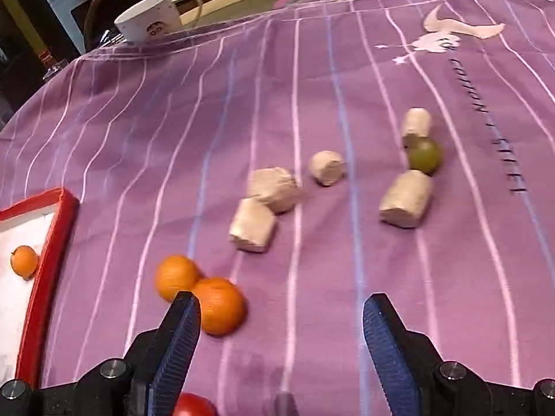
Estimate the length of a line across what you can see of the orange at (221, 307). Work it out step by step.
Physical span ≈ 3.6 cm
Edge pixels: (213, 277), (228, 333)
Span in the image = √((228 − 213)² + (333 − 277)²) = 58 px
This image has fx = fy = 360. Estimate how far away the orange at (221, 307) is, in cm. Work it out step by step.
Depth = focal length × physical span ÷ span in the image = 360 × 3.6 ÷ 58 = 22.3 cm
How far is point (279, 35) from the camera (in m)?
0.435
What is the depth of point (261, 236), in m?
0.242
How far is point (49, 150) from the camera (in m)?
0.426
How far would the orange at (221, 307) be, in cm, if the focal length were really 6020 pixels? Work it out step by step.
Depth = focal length × physical span ÷ span in the image = 6020 × 3.6 ÷ 58 = 373.7 cm
